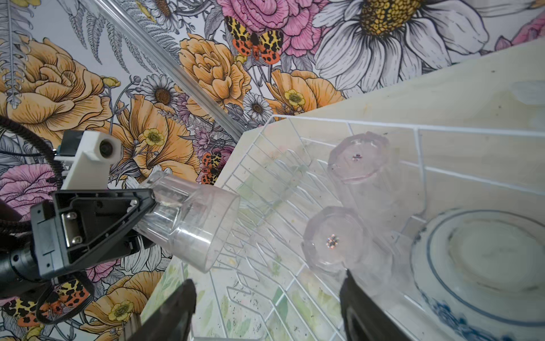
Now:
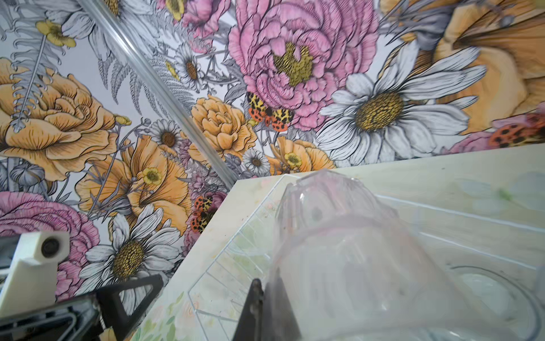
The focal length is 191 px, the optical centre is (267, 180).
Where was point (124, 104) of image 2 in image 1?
[108, 63]
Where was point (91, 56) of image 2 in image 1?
[60, 12]
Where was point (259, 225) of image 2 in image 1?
[259, 176]
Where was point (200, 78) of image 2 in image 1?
[174, 13]
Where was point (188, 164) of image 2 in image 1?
[189, 121]
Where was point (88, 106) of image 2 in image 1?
[72, 71]
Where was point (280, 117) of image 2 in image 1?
[268, 43]
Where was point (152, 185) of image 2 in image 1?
[156, 147]
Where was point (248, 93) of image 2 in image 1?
[226, 18]
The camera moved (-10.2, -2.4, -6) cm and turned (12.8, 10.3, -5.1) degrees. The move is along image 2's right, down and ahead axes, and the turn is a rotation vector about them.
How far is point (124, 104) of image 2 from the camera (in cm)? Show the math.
Same point in image 1: (108, 63)
Lens distortion: small, but non-square pixels can throw off triangulation
Depth by eye ≈ 61.6 cm
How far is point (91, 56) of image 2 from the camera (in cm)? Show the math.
Same point in image 1: (60, 12)
Lens distortion: small, but non-square pixels can throw off triangulation
Depth by eye ≈ 56.2 cm
